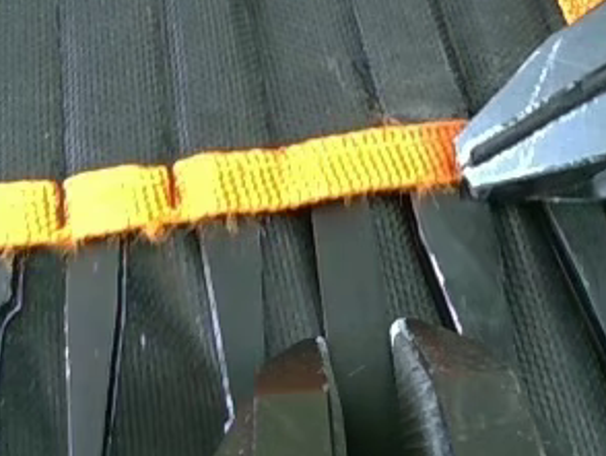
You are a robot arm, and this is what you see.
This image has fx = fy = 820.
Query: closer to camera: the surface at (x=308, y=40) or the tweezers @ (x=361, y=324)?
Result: The tweezers @ (x=361, y=324)
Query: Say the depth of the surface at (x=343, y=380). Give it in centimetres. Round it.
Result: 10 centimetres
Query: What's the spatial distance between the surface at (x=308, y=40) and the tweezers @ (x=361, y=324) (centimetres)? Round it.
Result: 5 centimetres
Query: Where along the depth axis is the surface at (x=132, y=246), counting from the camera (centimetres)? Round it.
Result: 12 centimetres
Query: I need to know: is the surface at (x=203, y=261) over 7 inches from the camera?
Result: No
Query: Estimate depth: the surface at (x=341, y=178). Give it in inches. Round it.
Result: 5 inches
